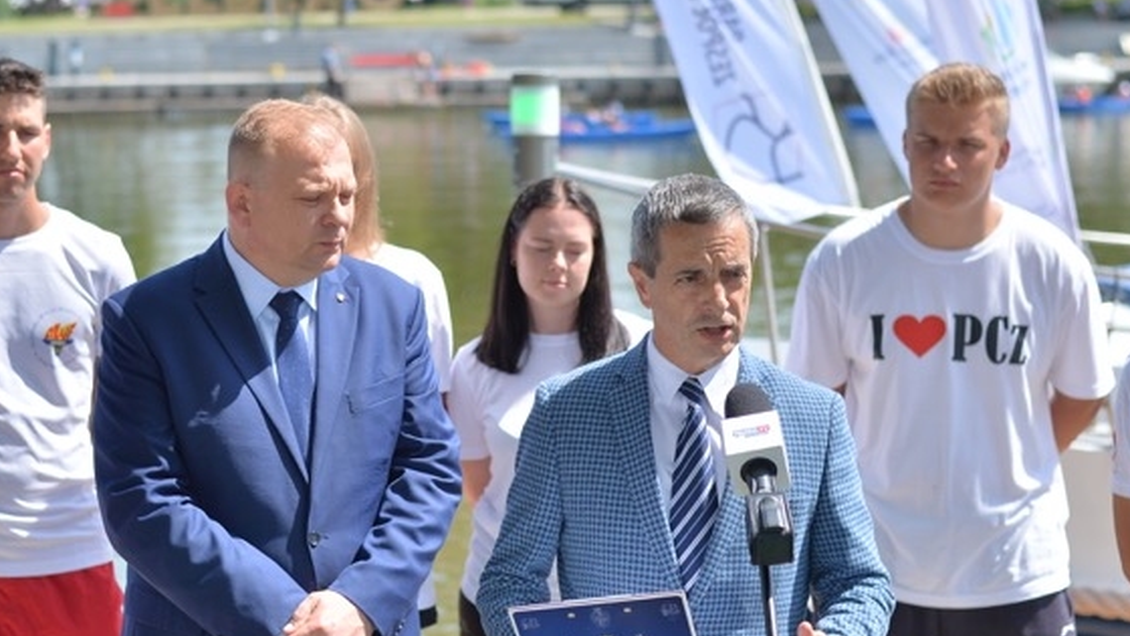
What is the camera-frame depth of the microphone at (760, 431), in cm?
348.0
